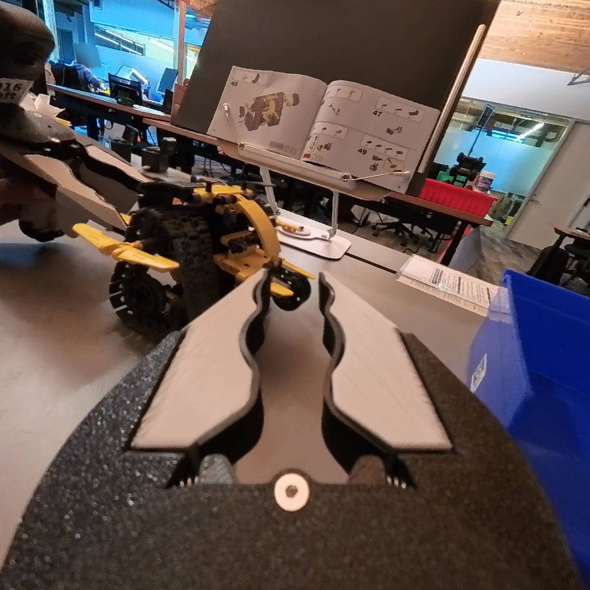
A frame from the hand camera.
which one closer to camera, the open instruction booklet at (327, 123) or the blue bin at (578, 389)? The blue bin.
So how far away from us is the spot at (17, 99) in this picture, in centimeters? Roughly 28.8 centimeters.
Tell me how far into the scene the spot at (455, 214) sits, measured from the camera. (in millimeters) Roughly 1595 millimeters.
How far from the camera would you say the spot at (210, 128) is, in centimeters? Roughly 54.8 centimeters.
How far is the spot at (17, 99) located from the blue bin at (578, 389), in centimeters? Roughly 66.0 centimeters.
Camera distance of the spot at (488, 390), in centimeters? Roughly 21.2 centimeters.
